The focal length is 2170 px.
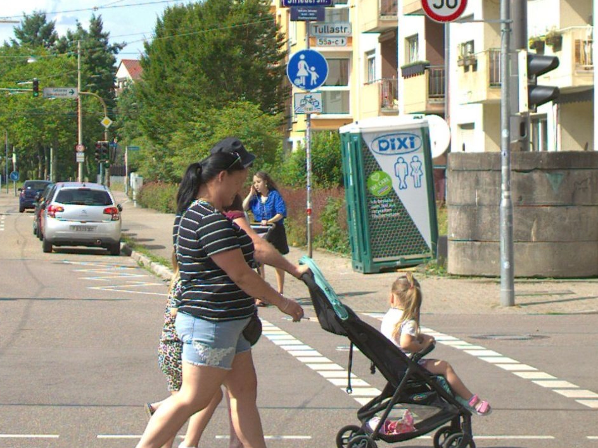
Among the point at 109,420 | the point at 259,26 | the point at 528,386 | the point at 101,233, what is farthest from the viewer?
the point at 259,26

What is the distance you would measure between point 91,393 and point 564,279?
15350 millimetres

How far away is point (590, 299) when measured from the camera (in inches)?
1069

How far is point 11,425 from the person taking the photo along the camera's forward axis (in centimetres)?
1298

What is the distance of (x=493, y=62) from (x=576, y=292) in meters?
24.9

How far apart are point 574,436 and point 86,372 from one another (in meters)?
5.16

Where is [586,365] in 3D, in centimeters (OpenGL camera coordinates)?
(233, -114, -1778)

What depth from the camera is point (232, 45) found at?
261 feet

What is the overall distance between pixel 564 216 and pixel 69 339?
11.1 m

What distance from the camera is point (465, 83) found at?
193 ft

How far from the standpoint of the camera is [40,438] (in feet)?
40.3

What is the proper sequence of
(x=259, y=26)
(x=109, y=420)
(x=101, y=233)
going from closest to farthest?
(x=109, y=420) → (x=101, y=233) → (x=259, y=26)

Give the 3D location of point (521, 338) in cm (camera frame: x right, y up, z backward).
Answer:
(214, -110, -2107)

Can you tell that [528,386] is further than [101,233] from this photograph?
No

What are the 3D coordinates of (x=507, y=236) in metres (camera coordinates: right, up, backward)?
(2.86, -0.16, -29.99)

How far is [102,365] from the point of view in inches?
684

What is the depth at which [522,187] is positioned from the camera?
29.9 m

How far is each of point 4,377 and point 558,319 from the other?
10.0 metres

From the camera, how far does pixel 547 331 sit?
72.7 ft

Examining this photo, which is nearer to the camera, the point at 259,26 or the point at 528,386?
the point at 528,386

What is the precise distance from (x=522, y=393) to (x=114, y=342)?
5657mm

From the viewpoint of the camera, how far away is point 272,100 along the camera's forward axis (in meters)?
79.9

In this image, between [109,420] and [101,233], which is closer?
[109,420]
